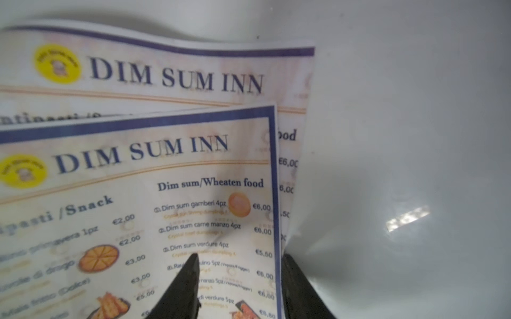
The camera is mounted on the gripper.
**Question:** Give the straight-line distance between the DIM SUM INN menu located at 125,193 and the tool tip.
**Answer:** 6.9 centimeters

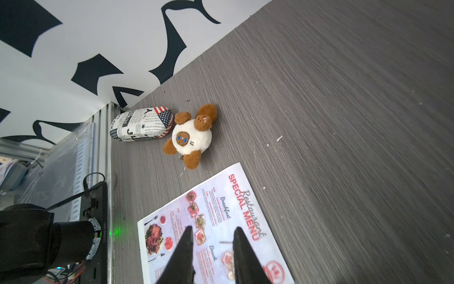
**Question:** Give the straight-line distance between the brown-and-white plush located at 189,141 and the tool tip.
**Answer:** 16.1 centimeters

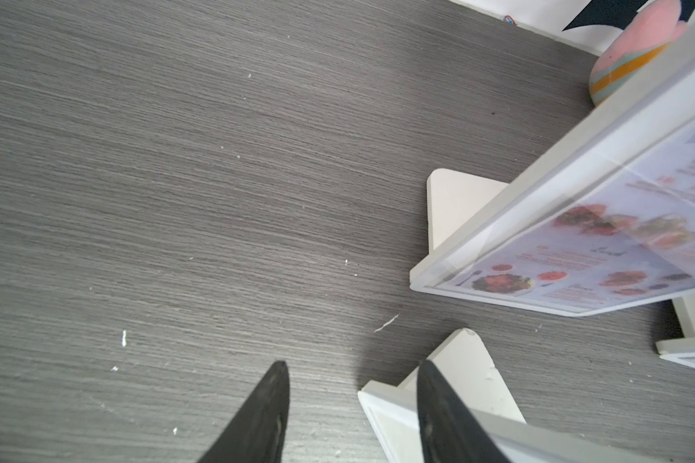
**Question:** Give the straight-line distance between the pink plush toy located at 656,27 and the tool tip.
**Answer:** 38.4 centimeters

